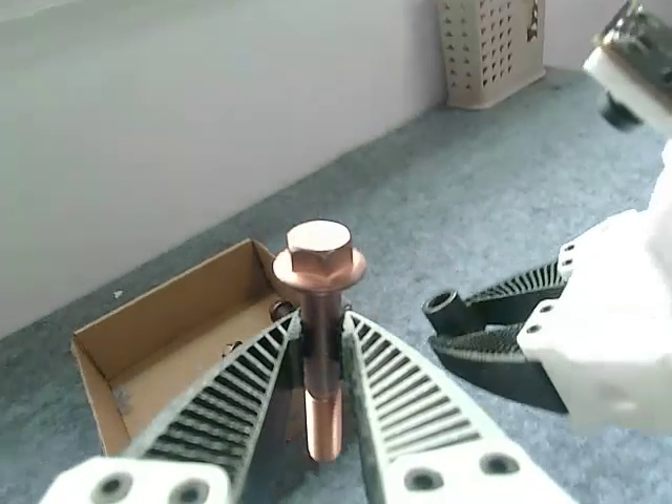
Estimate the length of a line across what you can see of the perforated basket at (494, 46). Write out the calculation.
Real span: about 14.2 cm
Opposite edges: (442, 54), (543, 54)
Span in pixels = 543 - 442 = 101 px
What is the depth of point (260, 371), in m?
0.103
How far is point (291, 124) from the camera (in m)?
0.541
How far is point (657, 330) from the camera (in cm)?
13.0
